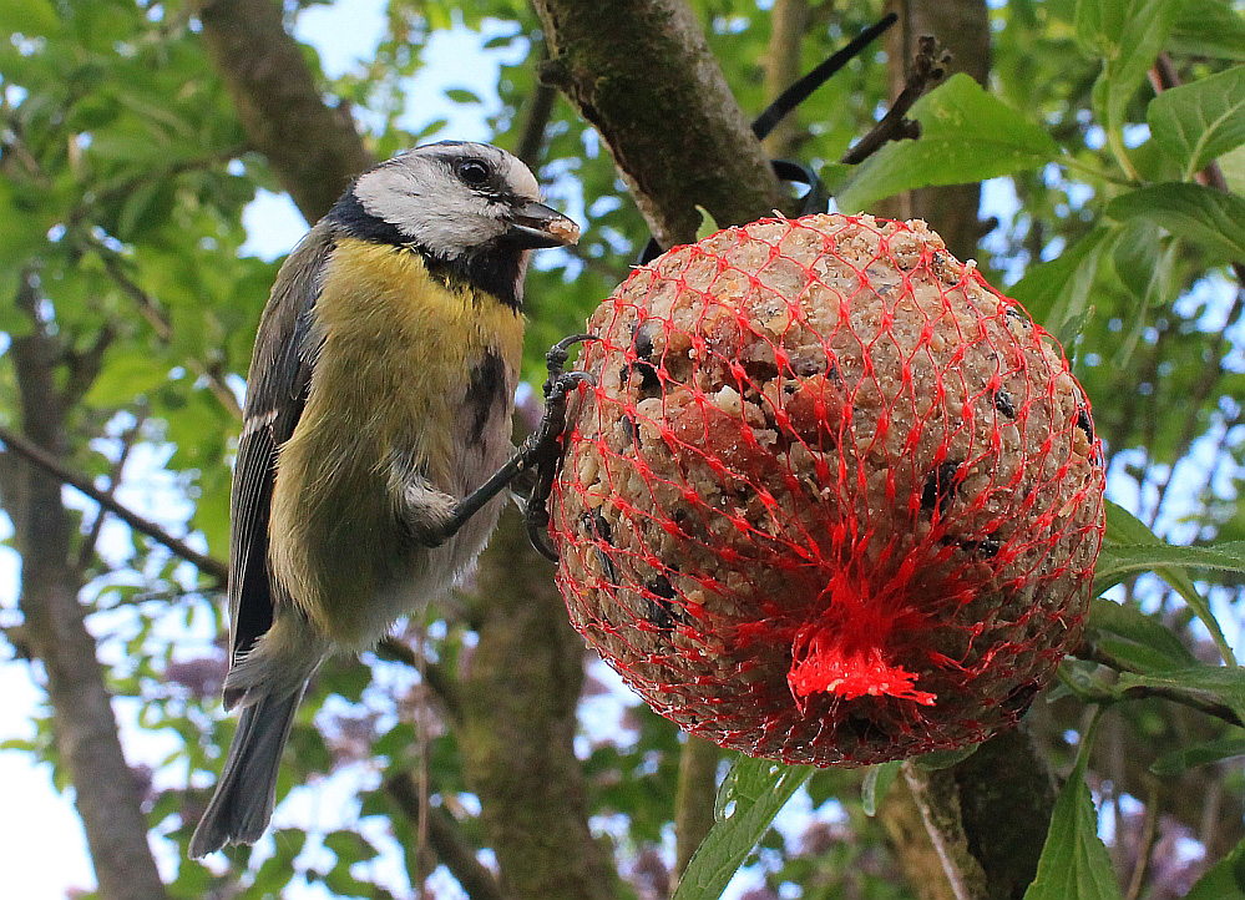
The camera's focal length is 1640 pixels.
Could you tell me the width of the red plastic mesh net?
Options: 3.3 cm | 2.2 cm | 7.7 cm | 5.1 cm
7.7 cm

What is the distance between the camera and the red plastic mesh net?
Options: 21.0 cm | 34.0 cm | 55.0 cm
21.0 cm

